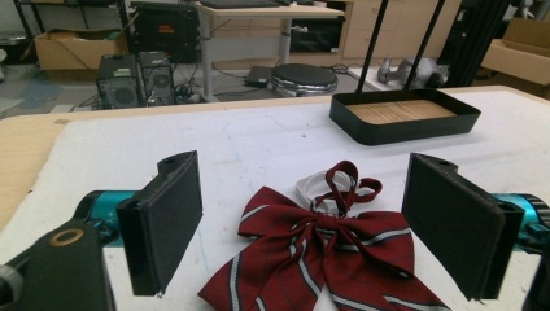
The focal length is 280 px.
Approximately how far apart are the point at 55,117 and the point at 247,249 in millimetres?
368

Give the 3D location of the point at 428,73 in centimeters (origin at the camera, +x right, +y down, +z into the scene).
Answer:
(125.7, -67.6, 229.3)

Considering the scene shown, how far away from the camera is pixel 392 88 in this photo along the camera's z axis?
2.472 m

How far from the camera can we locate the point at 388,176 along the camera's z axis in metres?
0.299

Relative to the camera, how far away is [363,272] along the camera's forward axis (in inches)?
7.55

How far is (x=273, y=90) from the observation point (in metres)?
2.301

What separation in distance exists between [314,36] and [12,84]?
2553mm

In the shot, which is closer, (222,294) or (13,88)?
(222,294)

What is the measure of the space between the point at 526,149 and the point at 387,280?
13.15 inches

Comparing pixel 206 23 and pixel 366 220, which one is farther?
pixel 206 23

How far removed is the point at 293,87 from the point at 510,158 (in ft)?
3.044

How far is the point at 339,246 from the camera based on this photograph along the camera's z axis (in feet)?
0.663

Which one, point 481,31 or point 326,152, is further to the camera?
point 481,31

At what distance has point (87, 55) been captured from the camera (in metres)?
2.029

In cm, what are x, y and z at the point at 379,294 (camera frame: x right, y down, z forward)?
(6.8, 9.1, 18.2)

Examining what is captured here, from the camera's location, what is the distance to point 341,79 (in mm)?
2692

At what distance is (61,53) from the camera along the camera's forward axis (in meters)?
1.981
